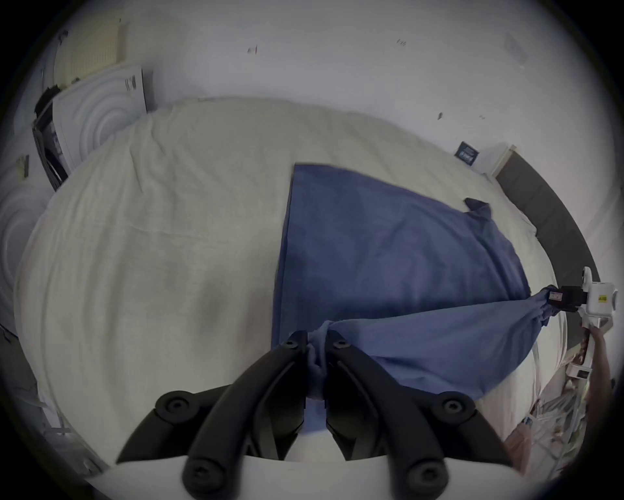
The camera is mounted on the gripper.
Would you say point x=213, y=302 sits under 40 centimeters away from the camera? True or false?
True
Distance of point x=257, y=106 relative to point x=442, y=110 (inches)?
36.2 inches
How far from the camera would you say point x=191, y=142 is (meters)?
0.301 meters
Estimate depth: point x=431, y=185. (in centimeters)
38.4 centimeters
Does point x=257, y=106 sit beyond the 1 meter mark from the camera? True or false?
False
